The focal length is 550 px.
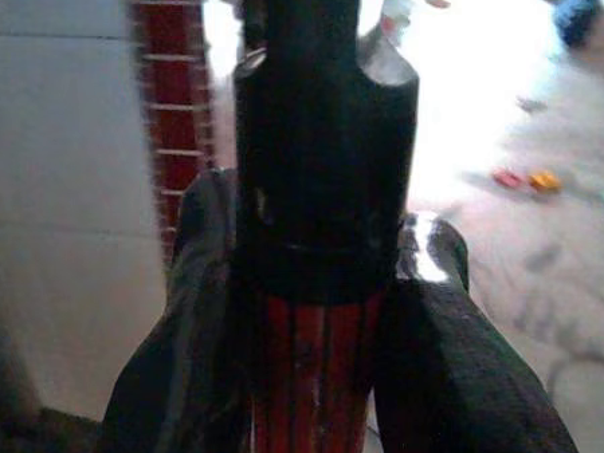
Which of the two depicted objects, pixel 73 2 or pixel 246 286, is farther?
pixel 73 2

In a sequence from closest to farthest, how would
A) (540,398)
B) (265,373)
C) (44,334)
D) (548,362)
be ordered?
(540,398), (265,373), (44,334), (548,362)

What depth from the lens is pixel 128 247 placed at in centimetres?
66.7

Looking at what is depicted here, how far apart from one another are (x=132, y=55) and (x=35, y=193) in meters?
0.23

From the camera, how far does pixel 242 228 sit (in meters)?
0.07

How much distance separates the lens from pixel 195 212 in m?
0.09

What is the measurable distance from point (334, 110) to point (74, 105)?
0.56 m

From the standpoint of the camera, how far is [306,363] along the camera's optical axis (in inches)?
3.10

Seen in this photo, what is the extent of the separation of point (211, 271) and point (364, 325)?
0.02m

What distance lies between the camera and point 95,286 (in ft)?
2.36

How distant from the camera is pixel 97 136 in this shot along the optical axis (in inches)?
22.54

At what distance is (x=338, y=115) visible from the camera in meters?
0.06

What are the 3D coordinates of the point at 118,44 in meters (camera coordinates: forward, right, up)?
(0.507, -0.172, 0.171)

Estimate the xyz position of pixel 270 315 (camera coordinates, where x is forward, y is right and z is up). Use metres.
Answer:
(0.076, -0.004, -0.012)

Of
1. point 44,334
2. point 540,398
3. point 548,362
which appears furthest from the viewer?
point 548,362

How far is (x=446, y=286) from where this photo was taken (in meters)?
0.08

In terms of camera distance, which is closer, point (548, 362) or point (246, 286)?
point (246, 286)

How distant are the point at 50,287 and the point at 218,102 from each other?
1.207 ft

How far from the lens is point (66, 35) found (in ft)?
1.66

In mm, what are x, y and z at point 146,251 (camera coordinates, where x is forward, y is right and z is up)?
(666, -190, -30)

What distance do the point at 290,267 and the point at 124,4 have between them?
1.595 ft

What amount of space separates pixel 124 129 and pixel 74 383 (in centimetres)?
49.5

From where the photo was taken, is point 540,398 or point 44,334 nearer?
point 540,398
